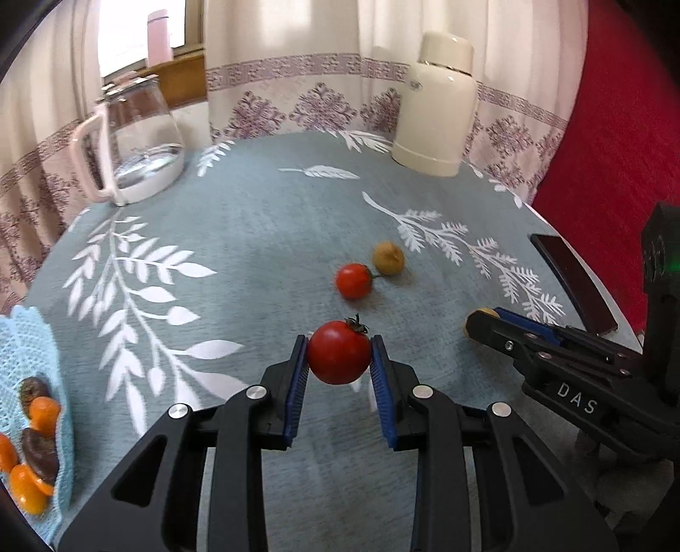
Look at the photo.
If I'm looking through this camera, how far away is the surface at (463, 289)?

The depth is 0.209m.

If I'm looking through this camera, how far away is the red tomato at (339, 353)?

The depth is 0.104m.

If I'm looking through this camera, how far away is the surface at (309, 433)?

The depth is 0.129m.

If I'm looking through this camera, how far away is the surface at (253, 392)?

The depth is 0.074m.

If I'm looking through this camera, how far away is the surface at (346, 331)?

The depth is 0.108m.

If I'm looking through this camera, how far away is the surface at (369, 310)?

The depth is 0.193m.

